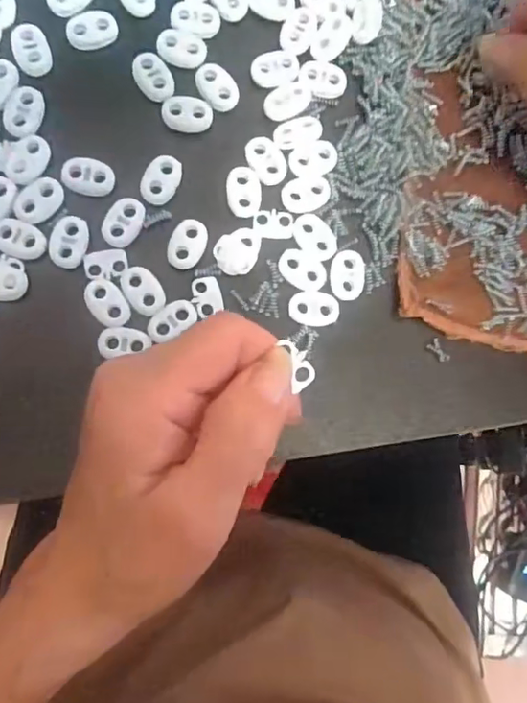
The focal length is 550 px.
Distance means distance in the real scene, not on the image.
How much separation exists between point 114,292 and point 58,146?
69mm

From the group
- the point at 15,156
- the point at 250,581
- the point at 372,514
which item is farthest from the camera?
the point at 372,514

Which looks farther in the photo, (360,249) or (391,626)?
(391,626)

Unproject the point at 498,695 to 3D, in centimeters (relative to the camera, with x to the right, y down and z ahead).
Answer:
(43.5, 63.6, 102.1)

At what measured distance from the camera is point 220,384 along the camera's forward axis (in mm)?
170

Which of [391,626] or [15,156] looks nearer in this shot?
[15,156]

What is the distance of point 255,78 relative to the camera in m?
0.250

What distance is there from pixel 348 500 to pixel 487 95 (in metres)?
0.362

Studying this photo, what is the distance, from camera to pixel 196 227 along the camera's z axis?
240 millimetres

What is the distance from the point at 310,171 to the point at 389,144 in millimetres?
40

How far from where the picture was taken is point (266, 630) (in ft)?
1.030

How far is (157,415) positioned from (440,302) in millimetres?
149

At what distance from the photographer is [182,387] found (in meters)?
0.165

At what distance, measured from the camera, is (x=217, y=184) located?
245 millimetres

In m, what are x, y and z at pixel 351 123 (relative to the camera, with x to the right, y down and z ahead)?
(0.041, -0.107, 0.256)

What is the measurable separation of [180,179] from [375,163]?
0.296 feet

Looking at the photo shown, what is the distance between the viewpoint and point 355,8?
257 mm

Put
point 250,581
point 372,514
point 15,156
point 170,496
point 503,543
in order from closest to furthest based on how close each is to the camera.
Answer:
point 170,496
point 15,156
point 250,581
point 372,514
point 503,543

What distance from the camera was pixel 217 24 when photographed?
0.251 metres

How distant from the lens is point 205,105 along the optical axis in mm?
246

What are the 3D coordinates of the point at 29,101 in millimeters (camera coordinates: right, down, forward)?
(-102, -109, 236)

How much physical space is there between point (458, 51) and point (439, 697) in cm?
37.4

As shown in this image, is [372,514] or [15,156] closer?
[15,156]
